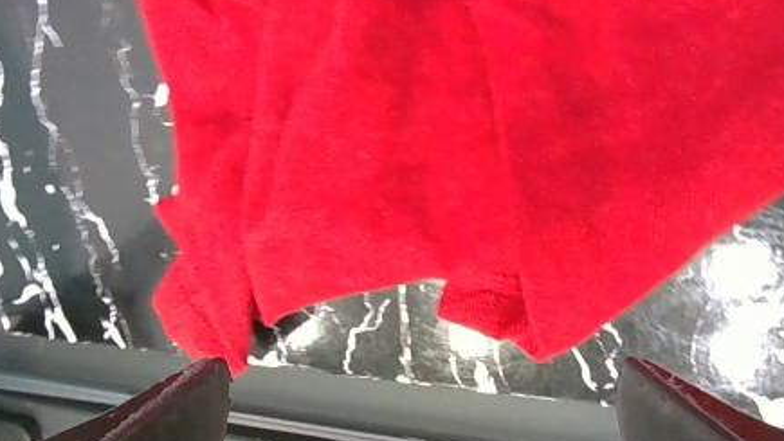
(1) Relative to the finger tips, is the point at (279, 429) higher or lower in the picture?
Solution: lower
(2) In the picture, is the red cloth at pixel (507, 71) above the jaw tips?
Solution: yes
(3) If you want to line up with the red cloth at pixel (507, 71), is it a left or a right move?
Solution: right
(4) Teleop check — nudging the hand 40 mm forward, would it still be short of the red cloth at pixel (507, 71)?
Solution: yes
